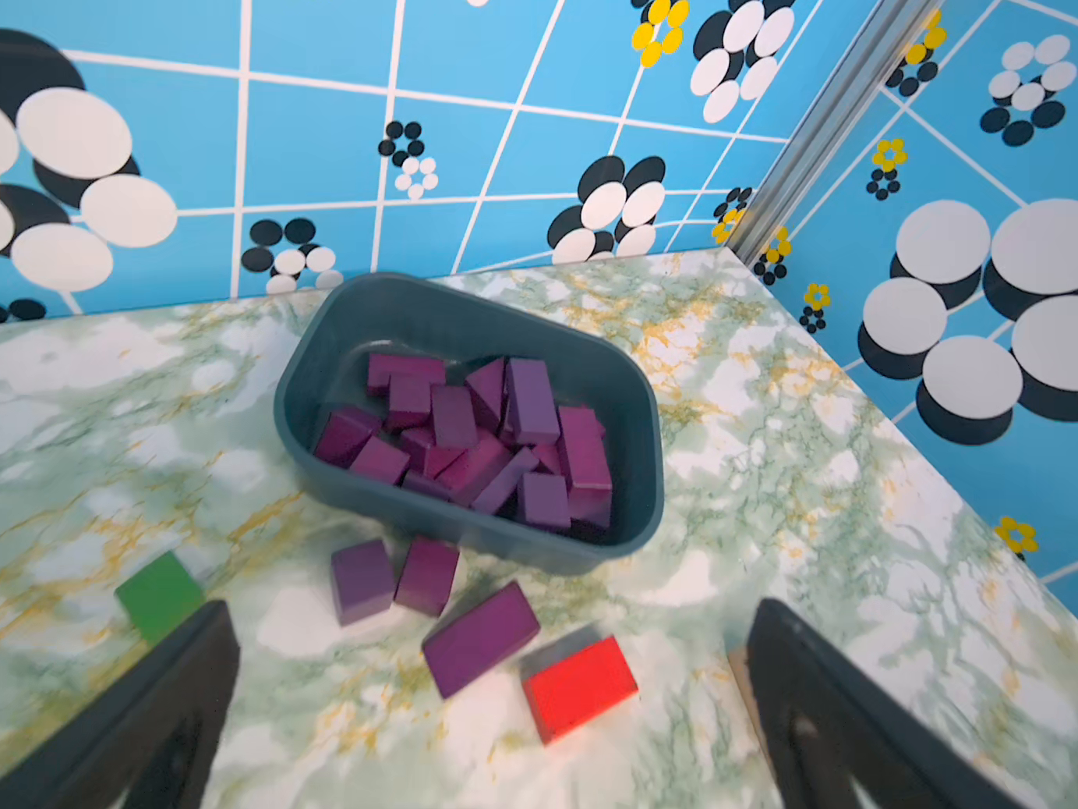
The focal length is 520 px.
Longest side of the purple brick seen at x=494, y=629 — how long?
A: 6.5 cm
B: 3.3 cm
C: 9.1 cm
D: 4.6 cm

A

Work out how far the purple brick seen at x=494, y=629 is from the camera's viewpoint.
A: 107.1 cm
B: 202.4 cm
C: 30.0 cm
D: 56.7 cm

C

